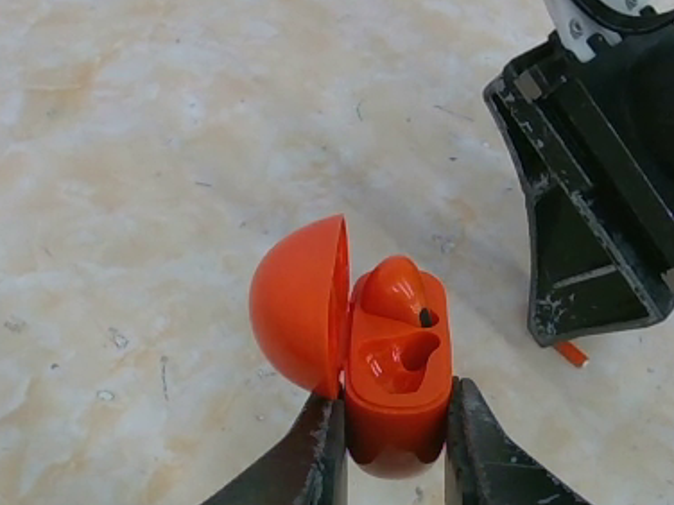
Input: Please identify which of the point at (294,194) and the point at (214,389) is nearest the camera.
Output: Pretty sure it's the point at (214,389).
Input: Tell which is farther away: the point at (540,217) or the point at (337,341).
Output: The point at (540,217) is the farther one.
Input: distance camera the point at (395,462)
Output: The point at (395,462) sits about 12.7 cm away.
